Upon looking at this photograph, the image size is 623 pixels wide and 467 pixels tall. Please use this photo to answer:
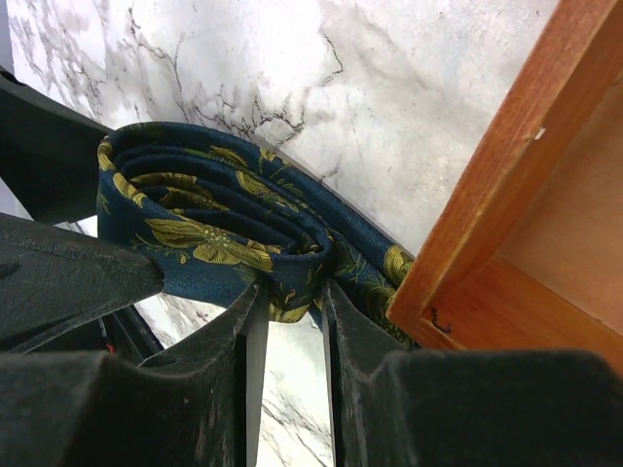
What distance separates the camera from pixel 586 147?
8.9 cm

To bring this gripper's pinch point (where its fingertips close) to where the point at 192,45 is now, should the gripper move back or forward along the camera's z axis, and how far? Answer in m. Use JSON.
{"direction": "forward", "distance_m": 0.036}

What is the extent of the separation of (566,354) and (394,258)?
0.317 feet

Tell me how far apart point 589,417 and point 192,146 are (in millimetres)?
156

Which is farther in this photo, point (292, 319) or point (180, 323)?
point (180, 323)

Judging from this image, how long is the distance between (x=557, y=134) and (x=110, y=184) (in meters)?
0.124

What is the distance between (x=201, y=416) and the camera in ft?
0.200

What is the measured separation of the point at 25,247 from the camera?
9.7cm

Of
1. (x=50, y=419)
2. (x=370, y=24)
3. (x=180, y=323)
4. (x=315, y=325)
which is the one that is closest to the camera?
(x=50, y=419)

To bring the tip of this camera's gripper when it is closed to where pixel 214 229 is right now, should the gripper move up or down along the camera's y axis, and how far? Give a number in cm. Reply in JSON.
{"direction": "up", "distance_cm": 2.2}

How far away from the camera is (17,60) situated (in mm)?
383

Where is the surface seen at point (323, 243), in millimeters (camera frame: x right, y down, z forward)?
(3, 3, 141)

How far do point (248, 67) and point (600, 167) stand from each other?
0.438 ft

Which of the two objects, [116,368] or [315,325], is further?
[315,325]

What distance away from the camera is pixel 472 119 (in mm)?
108

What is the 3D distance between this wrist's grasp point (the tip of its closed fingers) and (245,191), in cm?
4.4

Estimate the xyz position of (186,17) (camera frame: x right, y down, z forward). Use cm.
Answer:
(-6.2, -10.6, 18.3)

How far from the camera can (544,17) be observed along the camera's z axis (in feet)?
0.299

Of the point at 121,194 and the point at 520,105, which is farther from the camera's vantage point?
the point at 121,194

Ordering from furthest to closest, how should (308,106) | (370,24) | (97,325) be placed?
(97,325)
(308,106)
(370,24)

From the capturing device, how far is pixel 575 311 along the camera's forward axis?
9.6 centimetres

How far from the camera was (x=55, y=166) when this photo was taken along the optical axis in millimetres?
164

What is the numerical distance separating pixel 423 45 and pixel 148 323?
11.48 inches

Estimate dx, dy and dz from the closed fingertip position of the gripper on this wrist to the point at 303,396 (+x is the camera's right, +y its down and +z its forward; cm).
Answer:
(0.0, 6.2, 4.4)

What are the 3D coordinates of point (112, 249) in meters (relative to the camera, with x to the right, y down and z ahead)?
(-0.057, 0.004, 0.107)

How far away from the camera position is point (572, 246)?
95 mm

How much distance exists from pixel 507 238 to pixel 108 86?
0.880ft
